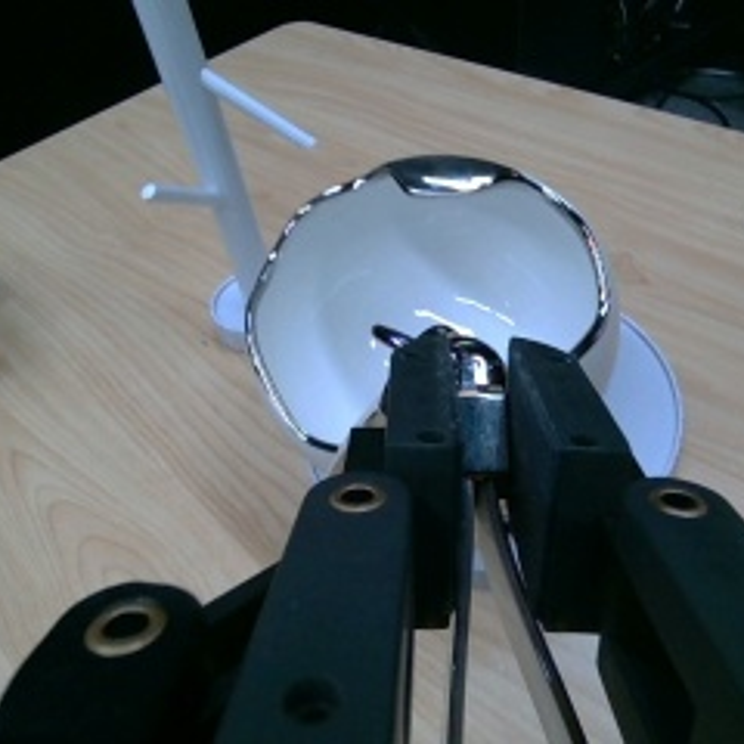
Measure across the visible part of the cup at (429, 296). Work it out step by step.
Physical size: about 12.6 cm
Edges: (249, 352), (596, 245)
Size in pixels = sqrt((596 - 249)^2 + (352 - 245)^2) = 363 px
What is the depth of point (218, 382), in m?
0.35
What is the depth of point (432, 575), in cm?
8.1
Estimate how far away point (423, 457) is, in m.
0.08
